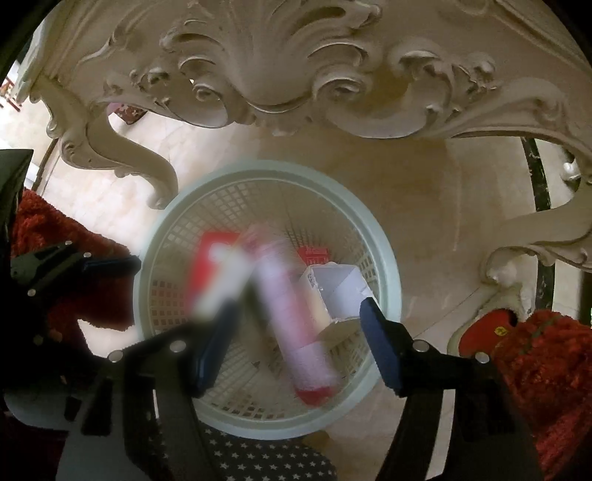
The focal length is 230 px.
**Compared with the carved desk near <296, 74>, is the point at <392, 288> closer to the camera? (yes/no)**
No

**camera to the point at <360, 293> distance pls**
17.6 cm

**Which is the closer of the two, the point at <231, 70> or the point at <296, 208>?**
The point at <231, 70>

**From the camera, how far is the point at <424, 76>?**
7.8 cm

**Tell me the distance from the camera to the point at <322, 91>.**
10.3 cm

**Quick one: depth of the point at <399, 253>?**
37.8 cm

